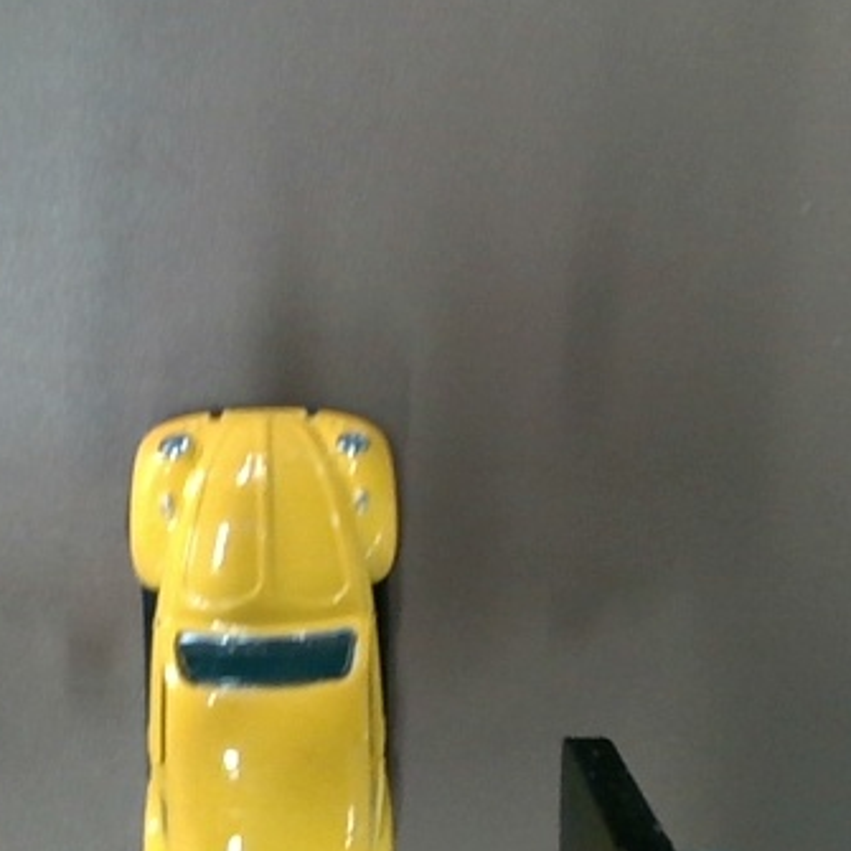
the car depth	16.2 cm.
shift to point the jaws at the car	Left: 0.1 cm, up: 1.4 cm.
